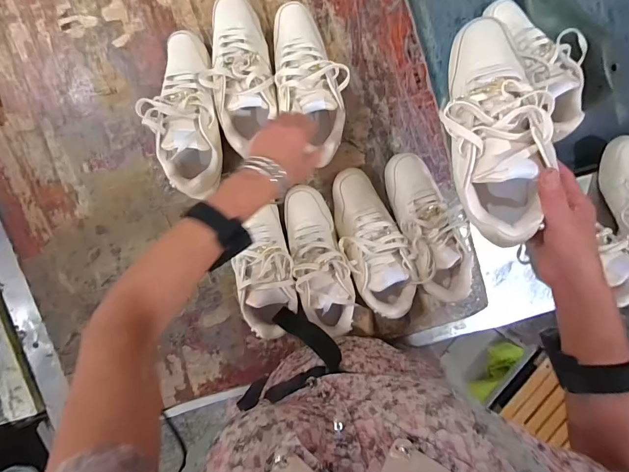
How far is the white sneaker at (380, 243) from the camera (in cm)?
60.3
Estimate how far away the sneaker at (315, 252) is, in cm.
58.5
